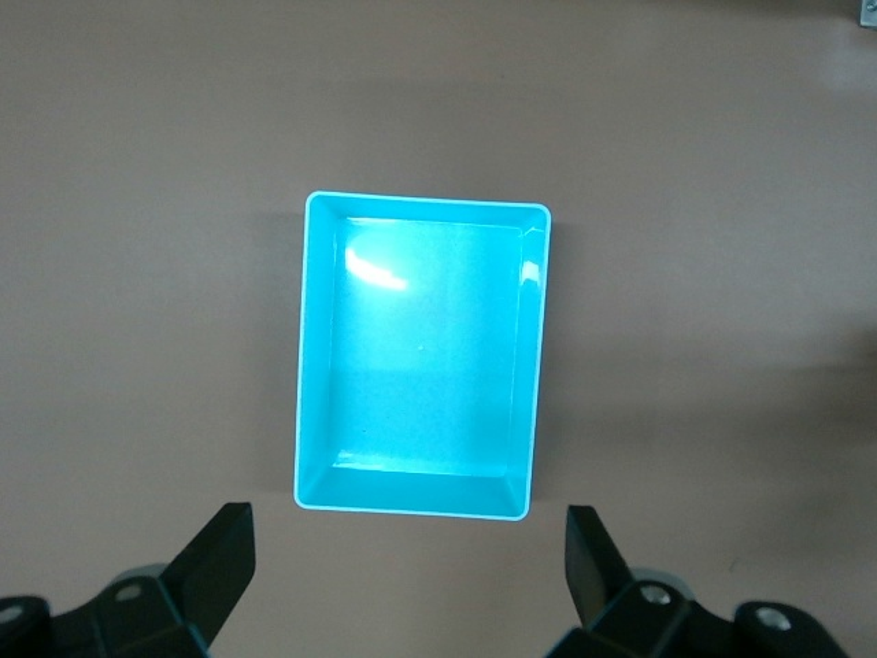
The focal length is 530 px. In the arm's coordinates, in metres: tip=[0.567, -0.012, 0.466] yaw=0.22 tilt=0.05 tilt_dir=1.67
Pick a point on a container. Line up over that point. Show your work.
Container: at (313, 411)
Where the gripper would land: (432, 373)
Gap right in the picture ≈ -0.129 m
Gap up in the picture ≈ -0.033 m
Picture right, in the arm's axes = (cos(yaw), sin(yaw)) = (cos(0.22), sin(0.22)) = (0.976, 0.218)
Picture up, in the arm's axes = (-sin(yaw), cos(yaw)) = (-0.218, 0.976)
Move = gap right * picture right + gap up * picture up = -0.129 * (0.976, 0.218) + (-0.033) * (-0.218, 0.976) = (-0.119, -0.060) m
Target = tip + move = (0.567, -0.012) + (-0.119, -0.060) = (0.448, -0.072) m
Distance to move = sqrt((-0.119)^2 + (-0.060)^2) = 0.133 m
Lined up already (within 0.02 m)? 0.133 >= 0.02, so no
